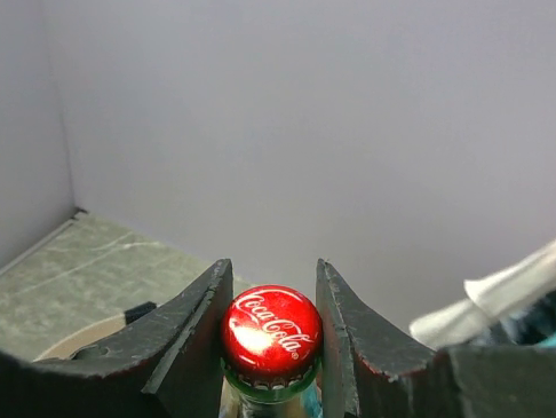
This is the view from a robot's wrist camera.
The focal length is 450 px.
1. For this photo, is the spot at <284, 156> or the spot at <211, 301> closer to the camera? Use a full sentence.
Looking at the spot at <284, 156> and the spot at <211, 301>, the camera sits closer to the spot at <211, 301>.
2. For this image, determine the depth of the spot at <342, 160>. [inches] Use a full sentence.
The camera is separated from the spot at <342, 160> by 27.5 inches.
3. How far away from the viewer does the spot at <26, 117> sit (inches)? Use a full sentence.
The photo places the spot at <26, 117> at a depth of 32.8 inches.
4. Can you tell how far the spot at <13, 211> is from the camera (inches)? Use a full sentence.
The spot at <13, 211> lies at roughly 34.6 inches from the camera.
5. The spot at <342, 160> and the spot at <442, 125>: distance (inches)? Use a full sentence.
Measured point to point, the spot at <342, 160> and the spot at <442, 125> are 6.2 inches apart.
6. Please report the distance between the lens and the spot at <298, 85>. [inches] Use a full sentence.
The estimated depth of the spot at <298, 85> from the camera is 26.3 inches.
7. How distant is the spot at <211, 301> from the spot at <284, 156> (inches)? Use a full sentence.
Measured in 3D, the distance from the spot at <284, 156> to the spot at <211, 301> is 25.0 inches.
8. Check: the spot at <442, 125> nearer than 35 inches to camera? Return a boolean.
True
